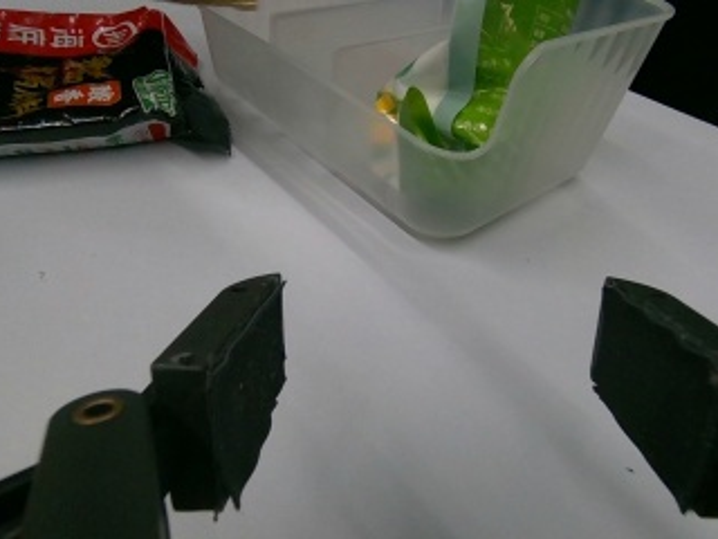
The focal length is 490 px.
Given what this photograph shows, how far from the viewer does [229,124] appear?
0.275 meters

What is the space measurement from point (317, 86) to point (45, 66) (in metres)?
0.169

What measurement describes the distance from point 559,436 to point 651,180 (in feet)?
0.655

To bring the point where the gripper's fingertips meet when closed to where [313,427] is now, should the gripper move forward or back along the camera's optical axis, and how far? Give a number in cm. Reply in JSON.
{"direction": "forward", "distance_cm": 4.4}

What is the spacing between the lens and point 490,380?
0.171 metres

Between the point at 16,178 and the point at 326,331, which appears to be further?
the point at 16,178

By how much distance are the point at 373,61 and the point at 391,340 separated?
138mm

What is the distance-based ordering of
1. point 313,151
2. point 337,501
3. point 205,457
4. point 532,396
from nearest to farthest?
1. point 205,457
2. point 337,501
3. point 532,396
4. point 313,151

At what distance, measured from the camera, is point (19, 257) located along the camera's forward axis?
20.6 centimetres

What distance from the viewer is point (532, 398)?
166 millimetres

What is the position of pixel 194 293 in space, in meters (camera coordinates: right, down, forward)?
(-0.064, 0.009, 0.196)

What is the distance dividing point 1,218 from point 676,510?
0.281 meters

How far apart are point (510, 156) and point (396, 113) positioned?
5.2 cm

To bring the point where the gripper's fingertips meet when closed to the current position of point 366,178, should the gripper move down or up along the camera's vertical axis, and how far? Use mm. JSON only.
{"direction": "up", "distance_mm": 49}

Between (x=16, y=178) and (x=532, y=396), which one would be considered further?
(x=16, y=178)

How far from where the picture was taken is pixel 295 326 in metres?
0.185

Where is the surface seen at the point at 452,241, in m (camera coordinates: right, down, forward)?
(0.044, -0.013, 0.227)

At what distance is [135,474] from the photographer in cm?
5.4

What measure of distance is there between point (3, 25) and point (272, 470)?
0.308m

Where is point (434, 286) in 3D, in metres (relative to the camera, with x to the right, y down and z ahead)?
(0.032, 0.007, 0.204)

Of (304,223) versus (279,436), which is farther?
(304,223)

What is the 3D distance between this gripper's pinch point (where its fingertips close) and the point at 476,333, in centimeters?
8.3

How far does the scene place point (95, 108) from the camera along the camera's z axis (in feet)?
0.775

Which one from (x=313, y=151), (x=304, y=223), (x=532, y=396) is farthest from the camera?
(x=313, y=151)

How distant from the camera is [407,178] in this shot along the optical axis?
0.206m

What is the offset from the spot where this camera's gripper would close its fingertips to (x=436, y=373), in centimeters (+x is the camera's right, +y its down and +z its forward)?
(1.1, 3.1, 6.0)

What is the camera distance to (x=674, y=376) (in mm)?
72
